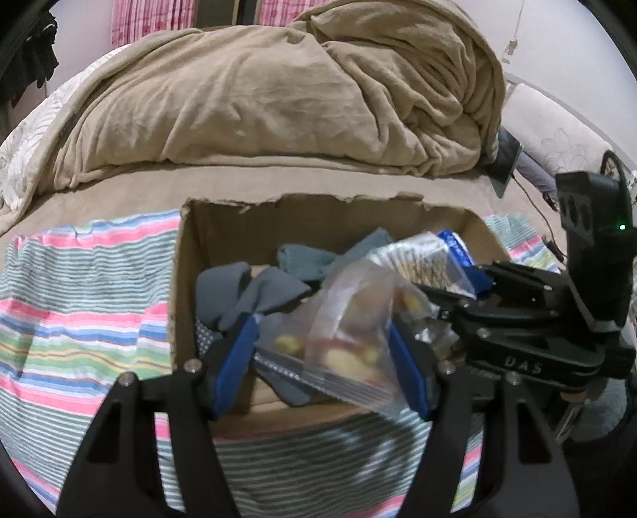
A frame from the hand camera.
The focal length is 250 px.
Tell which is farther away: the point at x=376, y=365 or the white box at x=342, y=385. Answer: I can't tell, because I don't see any white box.
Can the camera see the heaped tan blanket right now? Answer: Yes.
